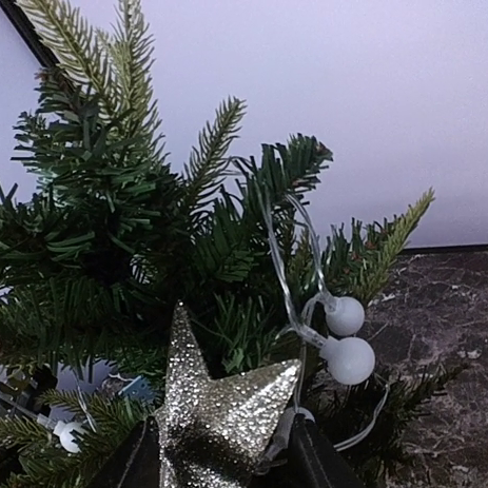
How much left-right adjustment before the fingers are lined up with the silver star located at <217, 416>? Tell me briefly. I'd say 2 millimetres to the left.
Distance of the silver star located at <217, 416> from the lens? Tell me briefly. It's about 85 millimetres away.
